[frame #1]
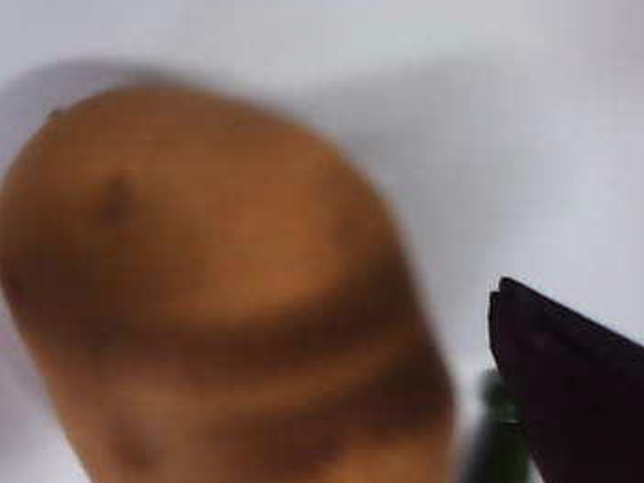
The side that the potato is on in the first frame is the left.
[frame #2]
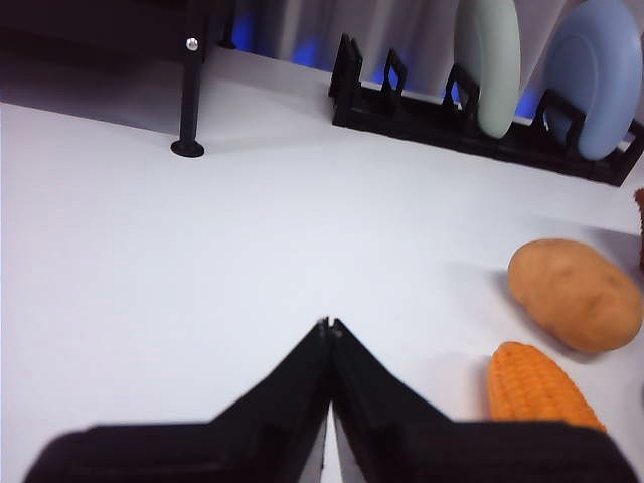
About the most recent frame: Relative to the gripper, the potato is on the right.
